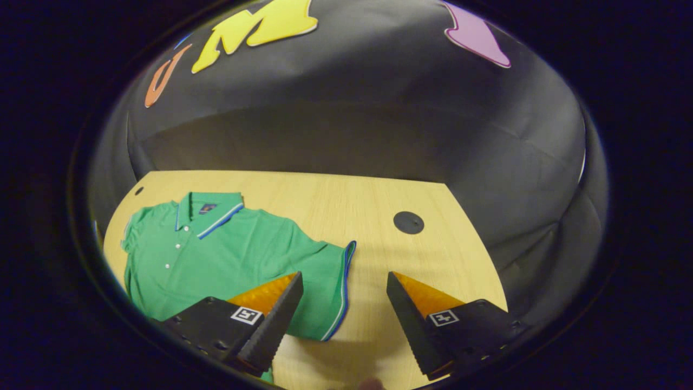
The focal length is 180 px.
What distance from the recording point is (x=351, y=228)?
0.254 m

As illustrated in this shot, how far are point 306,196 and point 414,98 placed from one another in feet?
0.914

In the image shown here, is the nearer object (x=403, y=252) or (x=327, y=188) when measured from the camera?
(x=403, y=252)

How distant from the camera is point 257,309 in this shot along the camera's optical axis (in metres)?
0.073

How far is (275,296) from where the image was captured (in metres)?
0.096

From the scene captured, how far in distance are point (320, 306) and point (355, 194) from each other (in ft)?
0.769

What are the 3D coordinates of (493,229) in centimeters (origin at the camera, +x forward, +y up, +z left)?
(31.8, -8.7, -36.9)

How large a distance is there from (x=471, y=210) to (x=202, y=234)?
0.556 meters

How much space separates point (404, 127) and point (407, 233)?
0.690ft

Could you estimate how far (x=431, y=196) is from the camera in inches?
13.37

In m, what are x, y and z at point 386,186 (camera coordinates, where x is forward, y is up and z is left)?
(0.365, 0.033, -0.084)

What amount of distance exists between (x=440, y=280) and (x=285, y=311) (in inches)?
7.28

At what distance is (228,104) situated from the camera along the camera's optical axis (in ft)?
0.760

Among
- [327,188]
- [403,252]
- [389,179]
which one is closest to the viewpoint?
[403,252]

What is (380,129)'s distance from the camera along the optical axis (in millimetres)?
290

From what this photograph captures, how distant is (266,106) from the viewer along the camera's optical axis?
24.8 centimetres

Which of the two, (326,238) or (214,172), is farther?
(214,172)

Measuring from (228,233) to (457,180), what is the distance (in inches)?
18.97

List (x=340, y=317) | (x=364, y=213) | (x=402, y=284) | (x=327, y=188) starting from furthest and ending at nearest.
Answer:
(x=327, y=188) > (x=364, y=213) > (x=340, y=317) > (x=402, y=284)

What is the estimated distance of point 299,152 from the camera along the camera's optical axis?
34.0cm

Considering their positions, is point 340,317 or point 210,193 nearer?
point 340,317

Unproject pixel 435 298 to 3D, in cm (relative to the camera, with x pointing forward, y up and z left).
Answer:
(8.8, -7.6, -5.9)

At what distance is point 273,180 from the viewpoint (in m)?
0.357
